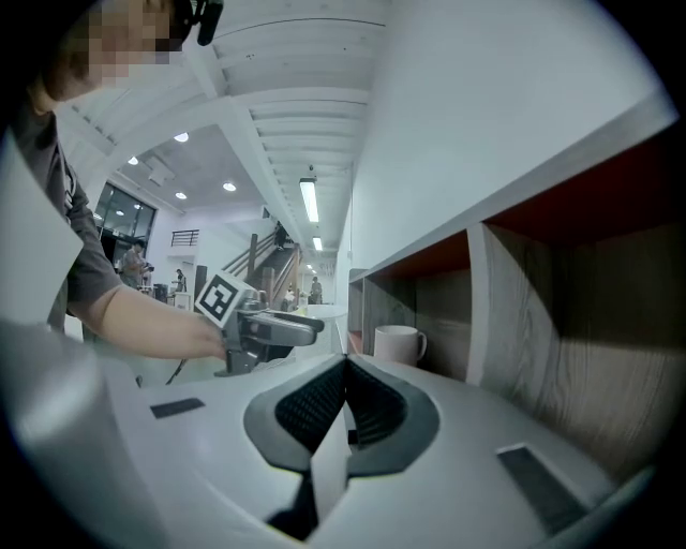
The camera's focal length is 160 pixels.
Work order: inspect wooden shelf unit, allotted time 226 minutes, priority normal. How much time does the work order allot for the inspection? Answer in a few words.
226 minutes
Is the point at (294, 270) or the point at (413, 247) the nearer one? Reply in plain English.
Of the point at (294, 270) and the point at (413, 247), the shallower in depth is the point at (413, 247).
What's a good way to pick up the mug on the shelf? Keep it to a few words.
Grip it gently by the handle
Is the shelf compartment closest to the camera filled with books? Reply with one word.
No
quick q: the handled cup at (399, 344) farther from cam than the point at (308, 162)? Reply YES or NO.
NO
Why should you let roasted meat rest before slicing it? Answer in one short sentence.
Resting helps the meat hold on to its juices when it is cut.
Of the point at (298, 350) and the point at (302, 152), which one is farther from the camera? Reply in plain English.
Of the point at (302, 152) and the point at (298, 350), the one with the larger depth is the point at (302, 152).
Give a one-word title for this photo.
Workshop
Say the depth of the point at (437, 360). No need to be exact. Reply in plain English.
Seen from the camera, the point at (437, 360) lies at a depth of 27cm.
